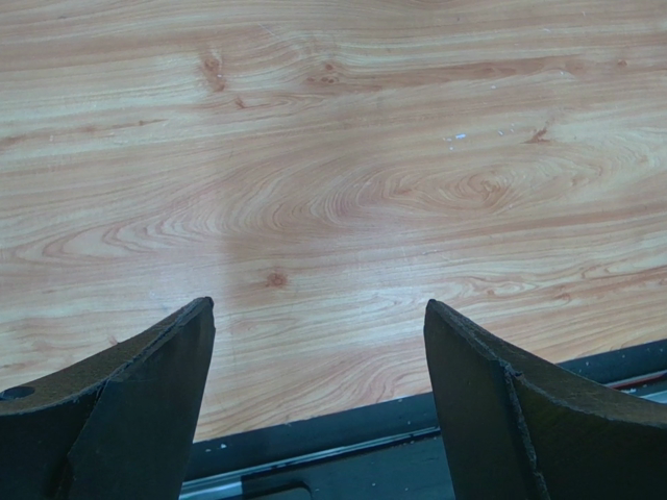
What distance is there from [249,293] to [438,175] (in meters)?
0.186

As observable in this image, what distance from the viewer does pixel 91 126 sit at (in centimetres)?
33.2

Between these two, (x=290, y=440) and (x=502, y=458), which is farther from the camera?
(x=290, y=440)

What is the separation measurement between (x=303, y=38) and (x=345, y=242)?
0.168 m

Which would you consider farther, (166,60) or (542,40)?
(542,40)

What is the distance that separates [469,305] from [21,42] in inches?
16.01

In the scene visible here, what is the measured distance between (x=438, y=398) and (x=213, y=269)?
0.253 meters

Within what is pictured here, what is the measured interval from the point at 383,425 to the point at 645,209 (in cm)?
31.5

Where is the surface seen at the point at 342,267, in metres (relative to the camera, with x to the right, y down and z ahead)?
(0.007, 0.014, 0.369)

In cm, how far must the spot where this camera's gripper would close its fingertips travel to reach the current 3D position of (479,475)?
7.0

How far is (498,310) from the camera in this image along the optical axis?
0.396 m

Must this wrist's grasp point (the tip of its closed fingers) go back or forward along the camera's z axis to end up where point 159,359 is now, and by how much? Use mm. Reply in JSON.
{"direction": "back", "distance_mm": 52}

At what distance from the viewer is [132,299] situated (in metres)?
0.338

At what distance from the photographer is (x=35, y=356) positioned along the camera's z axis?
0.325 meters

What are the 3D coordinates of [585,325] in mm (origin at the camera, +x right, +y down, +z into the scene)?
(230, 69, 413)

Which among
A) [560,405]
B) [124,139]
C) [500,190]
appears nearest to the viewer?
[560,405]

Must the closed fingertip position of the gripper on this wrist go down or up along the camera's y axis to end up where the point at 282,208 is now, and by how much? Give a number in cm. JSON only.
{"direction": "up", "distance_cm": 5.2}

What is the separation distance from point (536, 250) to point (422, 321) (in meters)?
0.122

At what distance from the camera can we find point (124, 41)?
33.6cm

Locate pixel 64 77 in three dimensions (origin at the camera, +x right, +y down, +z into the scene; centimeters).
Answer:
(-20.1, -12.8, 32.8)

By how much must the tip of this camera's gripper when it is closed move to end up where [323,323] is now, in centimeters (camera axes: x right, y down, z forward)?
(-0.3, 4.0, 21.7)

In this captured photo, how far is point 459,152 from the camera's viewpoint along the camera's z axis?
388 mm

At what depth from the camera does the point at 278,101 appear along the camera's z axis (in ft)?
1.177

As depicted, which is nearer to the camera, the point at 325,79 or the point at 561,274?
the point at 325,79

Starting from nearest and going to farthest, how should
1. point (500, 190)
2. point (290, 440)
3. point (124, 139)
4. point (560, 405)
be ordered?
point (560, 405) < point (124, 139) < point (290, 440) < point (500, 190)

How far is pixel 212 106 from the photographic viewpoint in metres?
0.349

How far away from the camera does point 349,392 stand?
14.60 inches
